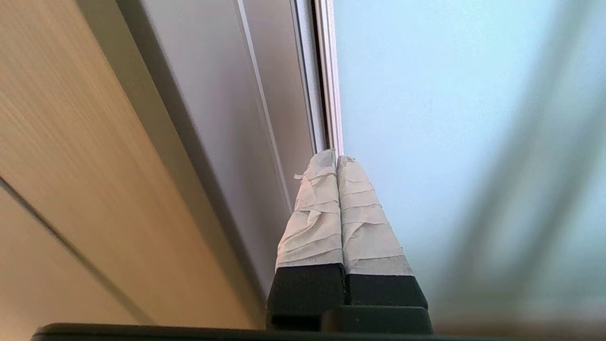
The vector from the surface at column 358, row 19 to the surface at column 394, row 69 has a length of 7.8 cm.
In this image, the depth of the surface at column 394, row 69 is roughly 38.5 cm.
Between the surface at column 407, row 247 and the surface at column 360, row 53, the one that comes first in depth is the surface at column 360, row 53.
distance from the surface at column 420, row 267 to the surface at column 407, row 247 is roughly 8.4 cm
